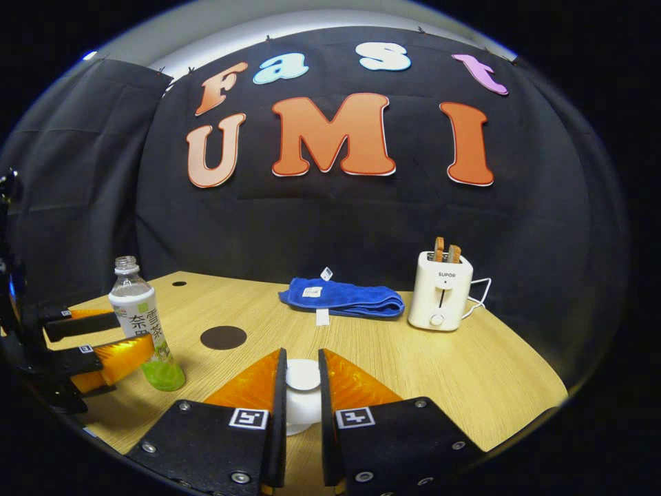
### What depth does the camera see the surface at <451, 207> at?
0.533 meters

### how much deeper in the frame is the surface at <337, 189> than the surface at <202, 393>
0.404 meters

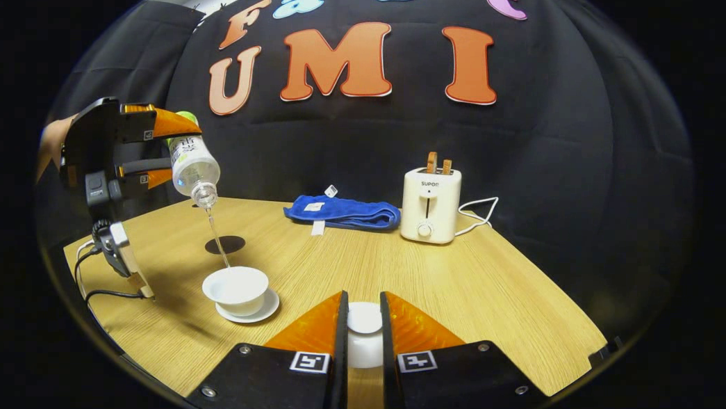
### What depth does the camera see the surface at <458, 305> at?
0.245 meters

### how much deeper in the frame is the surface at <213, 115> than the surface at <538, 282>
0.438 meters

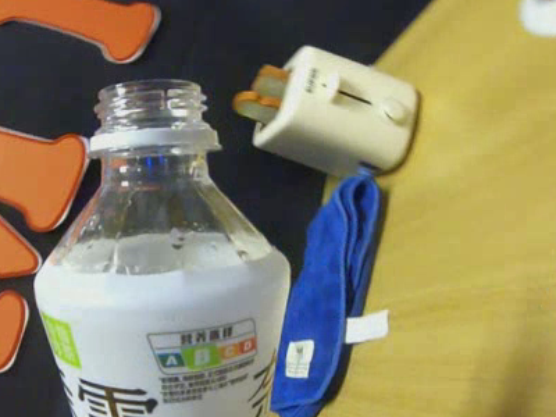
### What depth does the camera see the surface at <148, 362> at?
0.071 meters

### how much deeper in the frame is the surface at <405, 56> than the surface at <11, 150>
0.134 meters

